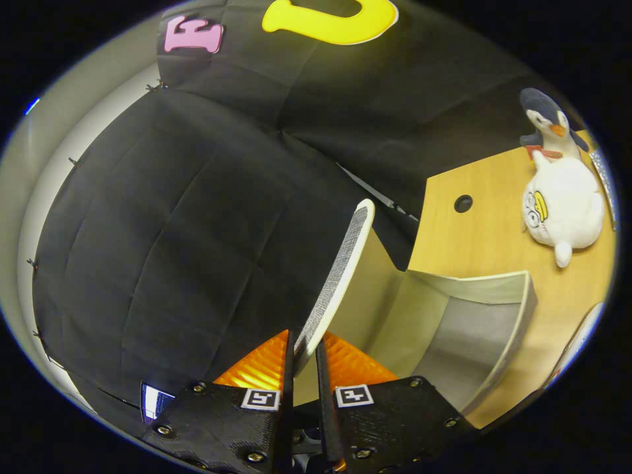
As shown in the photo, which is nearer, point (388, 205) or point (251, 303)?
point (251, 303)

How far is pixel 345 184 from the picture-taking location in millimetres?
932

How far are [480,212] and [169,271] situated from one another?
959 mm

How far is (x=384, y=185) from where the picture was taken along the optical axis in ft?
3.06

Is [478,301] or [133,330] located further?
[133,330]

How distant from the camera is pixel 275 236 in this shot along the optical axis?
0.80 m

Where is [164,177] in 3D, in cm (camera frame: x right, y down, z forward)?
(-58.5, -27.8, 66.6)

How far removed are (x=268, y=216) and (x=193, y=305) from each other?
472 millimetres

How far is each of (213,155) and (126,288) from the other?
0.69 metres

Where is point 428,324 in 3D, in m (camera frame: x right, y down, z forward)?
(0.212, 0.181, 0.330)

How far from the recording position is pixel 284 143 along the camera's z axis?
2.794ft

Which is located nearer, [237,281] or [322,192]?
[237,281]

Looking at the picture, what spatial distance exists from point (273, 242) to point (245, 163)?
1.255 ft

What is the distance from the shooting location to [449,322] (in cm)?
33.6

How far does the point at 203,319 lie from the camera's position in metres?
0.65

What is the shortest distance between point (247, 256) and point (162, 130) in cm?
76.6

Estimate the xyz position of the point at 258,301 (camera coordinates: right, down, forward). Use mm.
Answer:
(-211, 274, 744)

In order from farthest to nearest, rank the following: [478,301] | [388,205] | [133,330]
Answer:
1. [388,205]
2. [133,330]
3. [478,301]

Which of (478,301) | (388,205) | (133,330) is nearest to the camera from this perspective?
(478,301)

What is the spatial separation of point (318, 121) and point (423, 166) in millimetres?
421

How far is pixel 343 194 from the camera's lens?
3.028 ft

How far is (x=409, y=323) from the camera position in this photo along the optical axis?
294mm

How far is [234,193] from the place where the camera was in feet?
2.50
